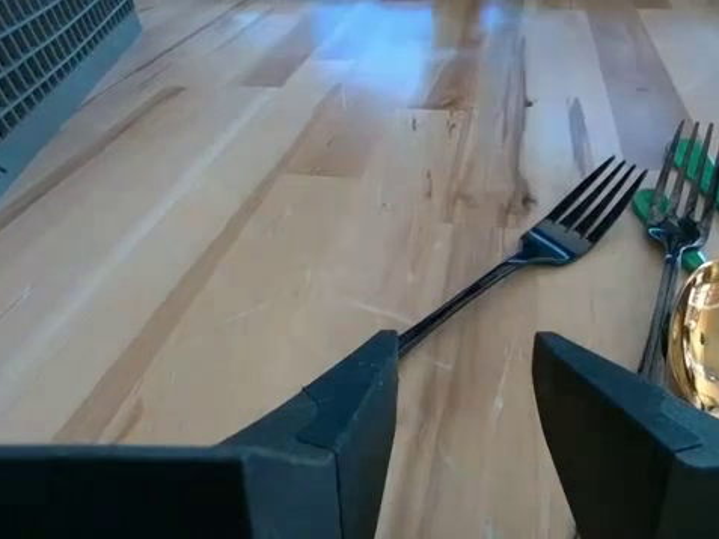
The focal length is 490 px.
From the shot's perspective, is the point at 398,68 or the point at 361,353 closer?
the point at 361,353

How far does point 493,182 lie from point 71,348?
191mm

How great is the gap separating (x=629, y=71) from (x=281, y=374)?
31.1cm

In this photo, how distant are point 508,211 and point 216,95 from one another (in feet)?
0.759

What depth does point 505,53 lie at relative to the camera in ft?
1.183

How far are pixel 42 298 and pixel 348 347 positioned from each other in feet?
0.426

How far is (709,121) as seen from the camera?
0.259 metres

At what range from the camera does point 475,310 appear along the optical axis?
17.7 cm

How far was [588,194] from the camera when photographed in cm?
22.0

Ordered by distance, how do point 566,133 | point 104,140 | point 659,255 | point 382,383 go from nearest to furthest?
point 382,383, point 659,255, point 566,133, point 104,140

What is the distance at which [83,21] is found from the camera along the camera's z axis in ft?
1.212

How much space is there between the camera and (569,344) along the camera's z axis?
8.9 cm

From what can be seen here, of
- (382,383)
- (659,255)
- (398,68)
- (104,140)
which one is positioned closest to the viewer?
(382,383)

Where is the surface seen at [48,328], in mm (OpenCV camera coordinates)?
(-117, 23, 197)

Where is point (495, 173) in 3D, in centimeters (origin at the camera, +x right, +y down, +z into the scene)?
(6.9, -4.9, 24.3)

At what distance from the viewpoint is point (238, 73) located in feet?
1.238

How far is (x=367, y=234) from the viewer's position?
0.218 metres

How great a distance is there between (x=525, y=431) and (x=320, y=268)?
10.3cm

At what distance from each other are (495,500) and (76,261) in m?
0.199

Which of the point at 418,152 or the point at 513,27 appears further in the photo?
the point at 513,27

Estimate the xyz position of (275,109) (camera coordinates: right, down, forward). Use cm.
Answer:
(-5.4, -10.4, 32.4)

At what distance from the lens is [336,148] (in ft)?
0.911

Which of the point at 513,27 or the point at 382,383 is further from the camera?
the point at 513,27
